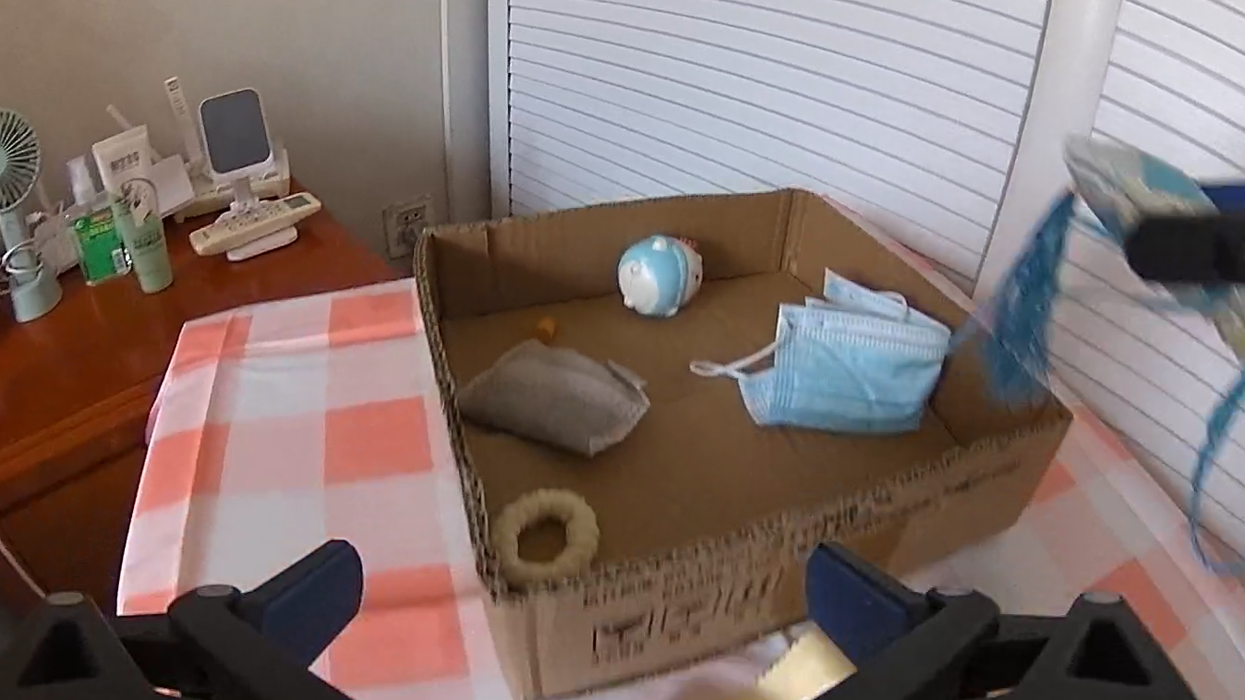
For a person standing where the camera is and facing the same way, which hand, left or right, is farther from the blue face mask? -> left
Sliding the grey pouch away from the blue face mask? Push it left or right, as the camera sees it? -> left
